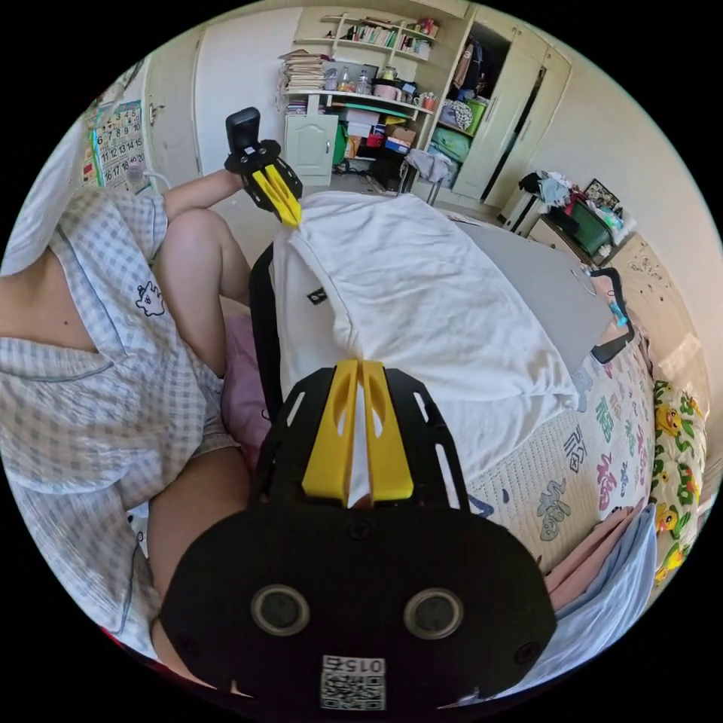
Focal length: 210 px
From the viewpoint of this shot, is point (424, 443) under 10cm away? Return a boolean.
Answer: True
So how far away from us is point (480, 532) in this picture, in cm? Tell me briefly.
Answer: Point (480, 532) has a depth from the camera of 4.1cm.
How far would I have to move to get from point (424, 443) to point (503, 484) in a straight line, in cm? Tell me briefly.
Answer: Measured point to point, point (424, 443) and point (503, 484) are 20.4cm apart.
